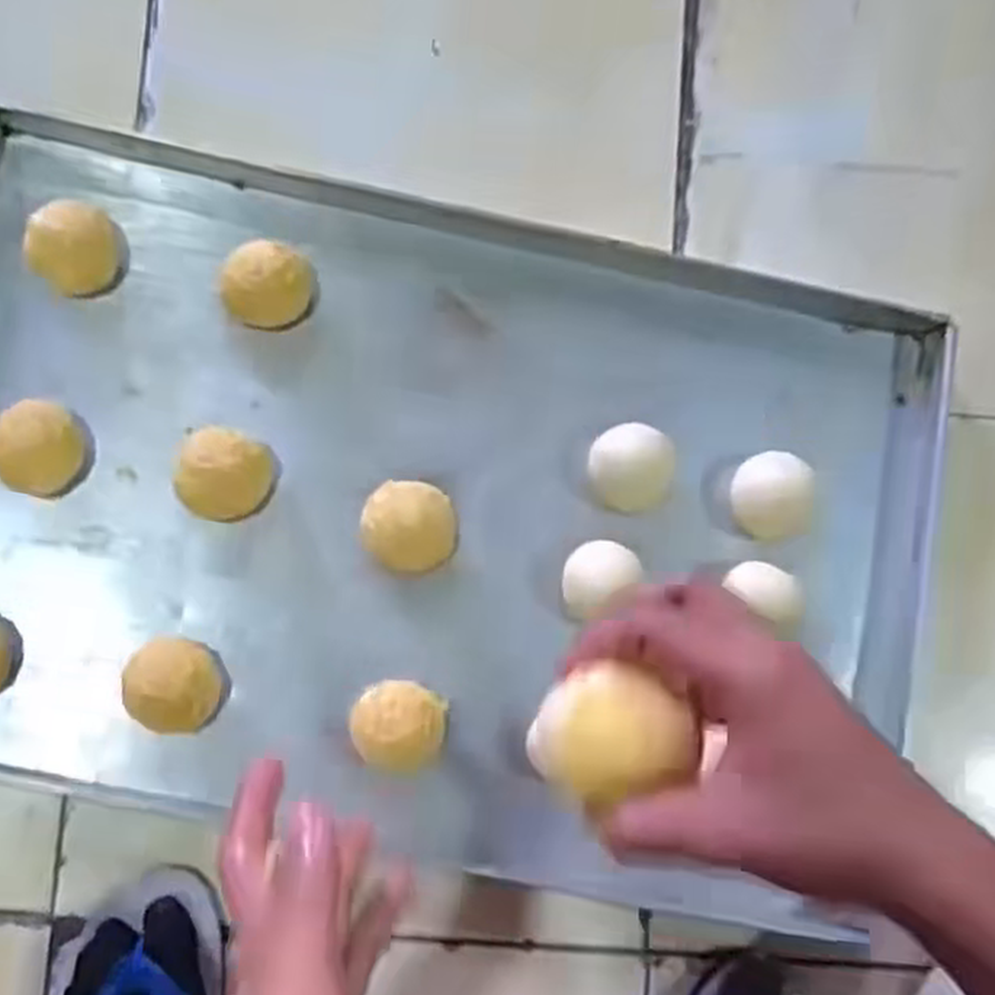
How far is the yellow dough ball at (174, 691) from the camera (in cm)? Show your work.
Opposite edges: (120, 686), (229, 686)
True size: about 7.2 cm
Apparent size = 229 - 120 = 109 px
Focal length: about 970 px
Distance = focal length * true size / apparent size = 970 * 7.2 / 109 = 64.1 cm
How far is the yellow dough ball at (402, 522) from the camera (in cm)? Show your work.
Opposite edges: (359, 528), (458, 528)
True size: about 6.8 cm
Apparent size = 458 - 359 = 99 px
Distance = focal length * true size / apparent size = 970 * 6.8 / 99 = 66.6 cm
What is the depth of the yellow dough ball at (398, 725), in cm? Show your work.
Opposite edges: (347, 724), (447, 724)
True size: about 6.6 cm
Apparent size = 447 - 347 = 100 px
Distance = focal length * true size / apparent size = 970 * 6.6 / 100 = 64.0 cm
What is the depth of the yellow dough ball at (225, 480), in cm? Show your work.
Opposite edges: (172, 474), (278, 474)
True size: about 7.2 cm
Apparent size = 278 - 172 = 106 px
Distance = focal length * true size / apparent size = 970 * 7.2 / 106 = 65.9 cm
